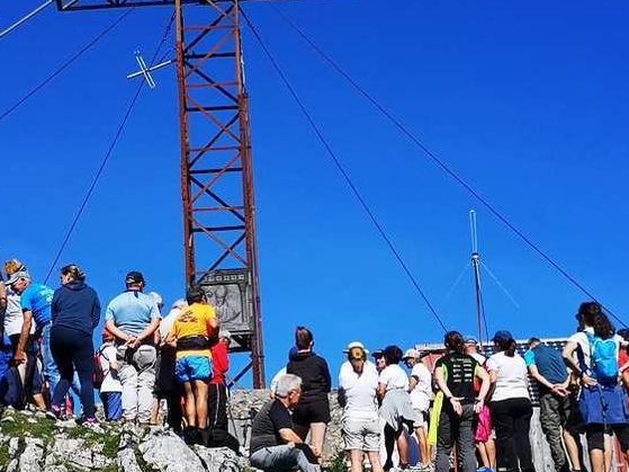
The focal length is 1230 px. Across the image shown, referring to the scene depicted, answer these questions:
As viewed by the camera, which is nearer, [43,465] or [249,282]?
[43,465]

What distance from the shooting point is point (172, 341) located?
39.9 ft

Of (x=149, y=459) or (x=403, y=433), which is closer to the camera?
(x=149, y=459)

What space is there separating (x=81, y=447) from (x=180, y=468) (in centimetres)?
93

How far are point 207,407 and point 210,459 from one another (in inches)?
38.9

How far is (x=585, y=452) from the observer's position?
47.8 ft

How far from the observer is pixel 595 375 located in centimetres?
1197

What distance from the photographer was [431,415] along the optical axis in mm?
13679

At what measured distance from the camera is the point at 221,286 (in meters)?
23.7

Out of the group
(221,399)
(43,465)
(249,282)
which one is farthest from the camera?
(249,282)

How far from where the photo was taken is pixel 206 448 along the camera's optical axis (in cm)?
1159

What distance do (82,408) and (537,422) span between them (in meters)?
6.23

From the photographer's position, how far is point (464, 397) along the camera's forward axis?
12.5 meters

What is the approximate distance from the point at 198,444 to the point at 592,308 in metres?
4.09

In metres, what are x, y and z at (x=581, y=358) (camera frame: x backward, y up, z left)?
(-12.21, -1.21, -2.62)

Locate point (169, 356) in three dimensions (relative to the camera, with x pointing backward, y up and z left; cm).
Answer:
(-1242, -121, 146)

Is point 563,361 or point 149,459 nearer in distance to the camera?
point 149,459

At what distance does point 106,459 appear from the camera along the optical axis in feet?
36.4

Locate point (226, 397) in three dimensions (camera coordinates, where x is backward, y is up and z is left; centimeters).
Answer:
(-1299, -169, 92)

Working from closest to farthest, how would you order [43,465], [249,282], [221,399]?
[43,465], [221,399], [249,282]

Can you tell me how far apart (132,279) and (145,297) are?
0.78 ft

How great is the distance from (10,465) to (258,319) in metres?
12.8

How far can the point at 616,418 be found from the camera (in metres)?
11.9
